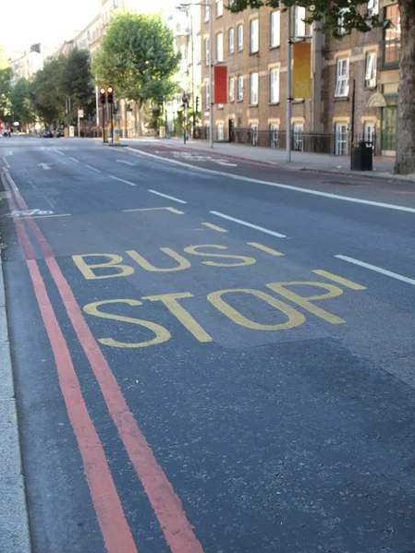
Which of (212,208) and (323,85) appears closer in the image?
(212,208)

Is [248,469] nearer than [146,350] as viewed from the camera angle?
Yes

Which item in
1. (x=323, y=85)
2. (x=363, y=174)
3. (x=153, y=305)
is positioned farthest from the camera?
(x=323, y=85)

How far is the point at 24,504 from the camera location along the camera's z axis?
331cm

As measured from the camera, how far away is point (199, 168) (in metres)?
28.1

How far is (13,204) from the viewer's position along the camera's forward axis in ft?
54.5

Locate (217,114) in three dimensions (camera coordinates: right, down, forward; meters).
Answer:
(0.81, -13.04, 55.57)

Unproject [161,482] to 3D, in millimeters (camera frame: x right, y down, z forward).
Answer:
(-241, 1075, 3614)

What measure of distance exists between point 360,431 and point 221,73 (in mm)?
42469

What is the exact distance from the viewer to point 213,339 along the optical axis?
5.97 meters

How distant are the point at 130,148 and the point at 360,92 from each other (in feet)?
55.9

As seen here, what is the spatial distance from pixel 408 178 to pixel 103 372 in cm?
1849

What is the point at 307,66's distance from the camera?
101 feet

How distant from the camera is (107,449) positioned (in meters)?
3.98

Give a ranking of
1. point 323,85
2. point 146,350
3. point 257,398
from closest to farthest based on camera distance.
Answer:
point 257,398
point 146,350
point 323,85

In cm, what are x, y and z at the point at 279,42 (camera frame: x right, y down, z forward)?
(445, -1450, 4283)

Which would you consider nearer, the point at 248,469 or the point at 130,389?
the point at 248,469

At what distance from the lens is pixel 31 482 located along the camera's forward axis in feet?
11.9

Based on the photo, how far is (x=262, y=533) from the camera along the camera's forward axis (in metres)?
3.16

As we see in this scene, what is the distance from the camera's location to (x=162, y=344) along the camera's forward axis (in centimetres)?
585

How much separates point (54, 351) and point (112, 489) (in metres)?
2.35

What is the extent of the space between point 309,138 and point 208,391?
3592 centimetres

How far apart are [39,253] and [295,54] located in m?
23.5
